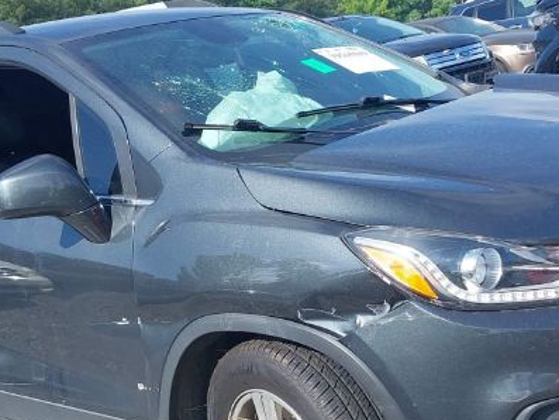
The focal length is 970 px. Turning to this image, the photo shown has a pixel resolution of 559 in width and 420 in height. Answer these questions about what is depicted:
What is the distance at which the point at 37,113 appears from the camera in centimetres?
401

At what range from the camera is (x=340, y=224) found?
2.67 m

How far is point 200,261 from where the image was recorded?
2.91m

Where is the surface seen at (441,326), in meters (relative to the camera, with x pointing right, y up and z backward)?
(0.41, -0.30, -2.46)

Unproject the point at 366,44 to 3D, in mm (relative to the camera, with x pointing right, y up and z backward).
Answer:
(393, 742, -4407)

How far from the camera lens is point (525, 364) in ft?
7.93

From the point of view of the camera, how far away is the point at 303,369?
8.87ft

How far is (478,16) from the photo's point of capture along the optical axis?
20465 millimetres

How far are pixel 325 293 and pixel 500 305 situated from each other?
47 centimetres

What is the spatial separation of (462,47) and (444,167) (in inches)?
338

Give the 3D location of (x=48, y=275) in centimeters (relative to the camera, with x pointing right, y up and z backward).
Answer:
(-81, -23, -340)

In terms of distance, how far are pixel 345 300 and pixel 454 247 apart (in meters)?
0.32

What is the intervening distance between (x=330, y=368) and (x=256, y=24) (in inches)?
77.0

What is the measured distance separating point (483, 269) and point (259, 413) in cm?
87

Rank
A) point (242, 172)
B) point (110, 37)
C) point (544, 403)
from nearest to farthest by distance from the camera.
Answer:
point (544, 403)
point (242, 172)
point (110, 37)

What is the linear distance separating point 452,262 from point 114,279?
1201 millimetres

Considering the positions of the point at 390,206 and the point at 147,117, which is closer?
the point at 390,206

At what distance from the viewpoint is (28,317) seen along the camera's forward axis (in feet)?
11.6

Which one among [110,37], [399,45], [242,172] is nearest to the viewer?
[242,172]

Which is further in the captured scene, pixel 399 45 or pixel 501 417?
pixel 399 45

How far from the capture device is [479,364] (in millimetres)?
2439

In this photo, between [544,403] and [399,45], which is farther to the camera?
[399,45]

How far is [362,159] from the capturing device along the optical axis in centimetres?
295
